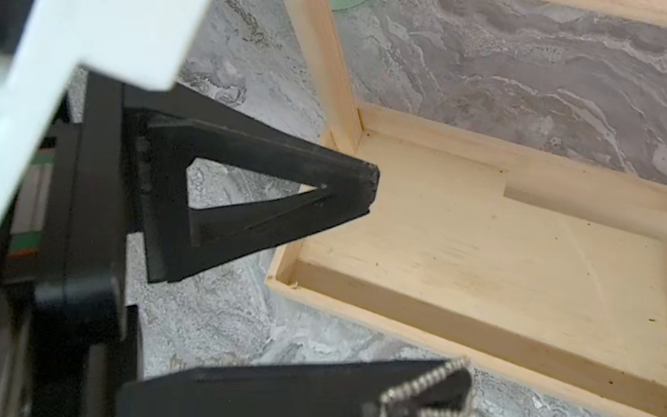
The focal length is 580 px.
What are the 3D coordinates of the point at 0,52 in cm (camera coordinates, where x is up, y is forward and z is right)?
(2.0, 7.9, -4.4)

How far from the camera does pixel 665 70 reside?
467mm

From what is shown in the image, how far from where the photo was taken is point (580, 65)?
483 mm

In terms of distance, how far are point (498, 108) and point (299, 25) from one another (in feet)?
0.744

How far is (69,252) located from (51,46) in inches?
2.06

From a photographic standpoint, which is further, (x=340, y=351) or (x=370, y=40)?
(x=370, y=40)

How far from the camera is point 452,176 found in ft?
1.544

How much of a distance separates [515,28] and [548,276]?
0.214 m

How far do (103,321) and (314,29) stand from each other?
243 mm

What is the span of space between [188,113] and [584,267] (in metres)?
0.360

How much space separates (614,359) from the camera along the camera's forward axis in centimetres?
40.9

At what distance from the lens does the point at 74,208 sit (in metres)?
0.127

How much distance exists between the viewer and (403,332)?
1.389 feet

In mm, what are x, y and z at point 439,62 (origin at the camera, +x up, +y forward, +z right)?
(126, 510, 98)

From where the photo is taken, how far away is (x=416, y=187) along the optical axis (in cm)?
47.4

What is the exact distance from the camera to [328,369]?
0.123 meters

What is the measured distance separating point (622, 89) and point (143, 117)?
17.33 inches

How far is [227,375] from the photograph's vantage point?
11.7 cm

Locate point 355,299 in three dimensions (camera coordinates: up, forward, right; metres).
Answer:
(-0.061, 0.456, 0.019)
